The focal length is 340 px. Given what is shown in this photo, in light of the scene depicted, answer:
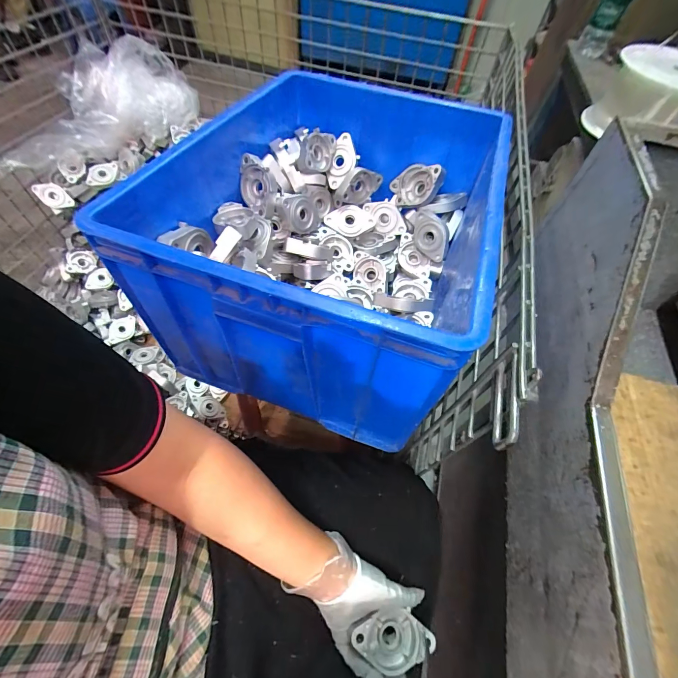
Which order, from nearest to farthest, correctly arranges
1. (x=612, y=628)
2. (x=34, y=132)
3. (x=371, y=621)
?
(x=612, y=628), (x=371, y=621), (x=34, y=132)

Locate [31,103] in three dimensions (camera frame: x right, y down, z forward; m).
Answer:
(-0.773, -0.592, 0.843)

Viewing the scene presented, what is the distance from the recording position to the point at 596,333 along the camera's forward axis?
30.4cm

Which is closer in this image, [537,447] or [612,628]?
[612,628]

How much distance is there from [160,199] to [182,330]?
0.17 m

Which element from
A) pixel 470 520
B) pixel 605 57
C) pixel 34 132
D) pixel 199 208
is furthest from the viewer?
pixel 605 57

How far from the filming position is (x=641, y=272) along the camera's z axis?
289 mm

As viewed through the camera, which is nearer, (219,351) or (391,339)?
(391,339)

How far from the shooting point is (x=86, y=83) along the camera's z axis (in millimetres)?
920

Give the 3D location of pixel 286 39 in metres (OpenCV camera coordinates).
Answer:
(-0.143, -0.820, 0.919)

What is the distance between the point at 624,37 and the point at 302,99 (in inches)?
74.41

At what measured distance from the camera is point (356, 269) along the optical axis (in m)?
0.66

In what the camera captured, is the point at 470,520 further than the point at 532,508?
Yes

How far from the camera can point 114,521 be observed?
0.27m

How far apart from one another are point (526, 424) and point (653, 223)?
0.743ft

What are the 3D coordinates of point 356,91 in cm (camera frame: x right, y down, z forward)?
(3.0, -42.7, 58.0)

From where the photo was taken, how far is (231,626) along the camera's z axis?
1.191 ft

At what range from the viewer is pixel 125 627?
28.7 cm

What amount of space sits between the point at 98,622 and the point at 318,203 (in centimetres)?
65.9

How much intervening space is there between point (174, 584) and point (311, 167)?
63.8cm

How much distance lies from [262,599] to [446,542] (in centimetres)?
51.0

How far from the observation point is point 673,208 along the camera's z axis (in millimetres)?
440

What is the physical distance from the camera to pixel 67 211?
97.7 centimetres
